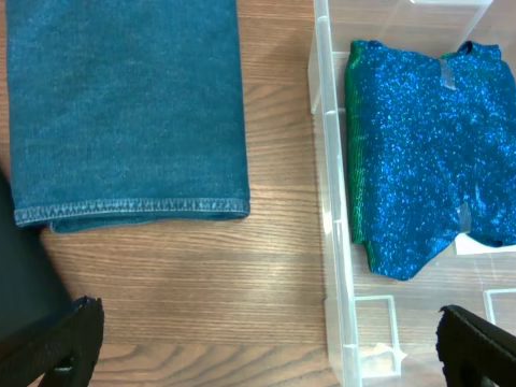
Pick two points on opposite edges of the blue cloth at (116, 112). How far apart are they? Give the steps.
Real size ≈ 21.8 cm
Edges: (10, 117), (242, 107)
Apparent size = √((242 - 10)² + (117 - 107)²) = 232 px
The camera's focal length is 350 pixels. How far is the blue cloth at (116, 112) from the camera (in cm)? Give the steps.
Depth = focal length × real size / apparent size = 350 × 21.8 / 232 = 32.9 cm
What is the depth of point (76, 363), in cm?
8.4
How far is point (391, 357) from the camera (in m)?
0.348
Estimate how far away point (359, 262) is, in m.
0.367
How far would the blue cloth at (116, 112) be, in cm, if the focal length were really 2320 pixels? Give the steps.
Depth = focal length × real size / apparent size = 2320 × 21.8 / 232 = 218.0 cm
